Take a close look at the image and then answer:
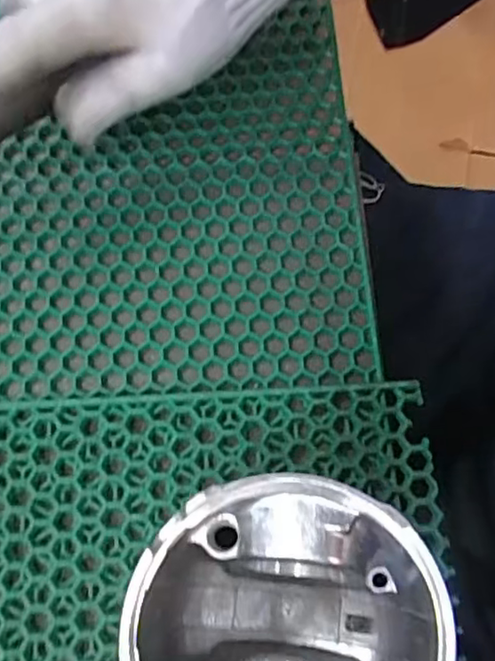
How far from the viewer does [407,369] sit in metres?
0.469

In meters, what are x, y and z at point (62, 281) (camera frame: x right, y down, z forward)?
(-0.089, -0.021, 0.309)

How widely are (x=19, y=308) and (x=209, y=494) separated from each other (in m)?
0.169

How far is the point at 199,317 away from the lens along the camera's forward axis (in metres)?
0.300

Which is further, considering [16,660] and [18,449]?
[18,449]

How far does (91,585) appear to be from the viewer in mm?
256

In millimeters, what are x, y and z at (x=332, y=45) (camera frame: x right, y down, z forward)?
(48, -150, 350)

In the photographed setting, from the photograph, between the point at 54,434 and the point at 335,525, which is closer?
the point at 335,525

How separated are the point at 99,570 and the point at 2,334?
0.400 feet

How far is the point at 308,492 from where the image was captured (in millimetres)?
182

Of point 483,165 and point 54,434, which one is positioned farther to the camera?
point 483,165

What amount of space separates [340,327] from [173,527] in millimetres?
143

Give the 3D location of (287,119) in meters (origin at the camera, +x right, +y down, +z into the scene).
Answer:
(0.022, -0.107, 0.337)

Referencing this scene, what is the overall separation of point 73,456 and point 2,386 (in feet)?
0.164

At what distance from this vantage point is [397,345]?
475 millimetres

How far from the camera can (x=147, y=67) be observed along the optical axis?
0.921ft

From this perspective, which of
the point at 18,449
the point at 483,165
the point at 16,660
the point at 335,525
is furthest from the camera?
the point at 483,165

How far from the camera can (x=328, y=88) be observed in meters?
0.342

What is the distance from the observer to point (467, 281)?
0.467m

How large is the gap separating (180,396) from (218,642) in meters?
0.110

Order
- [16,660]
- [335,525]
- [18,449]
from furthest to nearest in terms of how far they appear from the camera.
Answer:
[18,449]
[16,660]
[335,525]

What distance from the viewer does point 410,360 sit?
469 millimetres

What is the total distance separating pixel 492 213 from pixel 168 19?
0.332 metres
